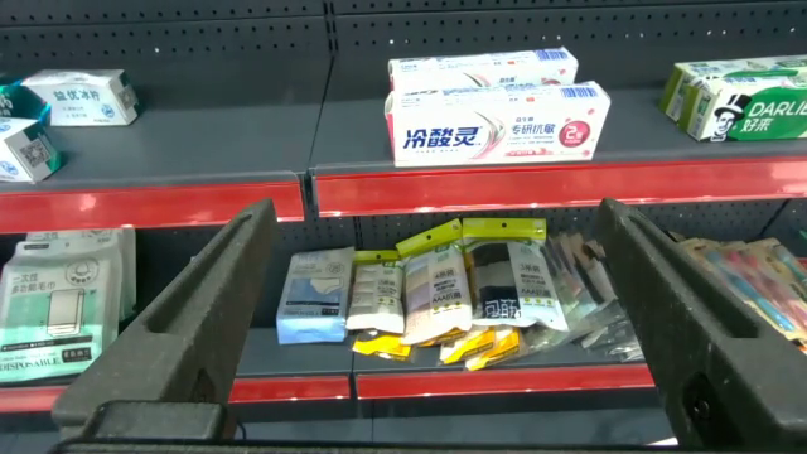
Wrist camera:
Not the length, the width: how wide is the box located at 511,124? Measure in cm. Reply in plain English.
Best guess: 6.3 cm.

Where along the depth axis is the box located at 511,124, counting from the camera? Measure in cm. Reply in plain English.
It's roughly 34.7 cm from the lens.

How long is the box located at 511,124 in reality? Measure in cm. Reply in plain English.
Estimated 18.2 cm.

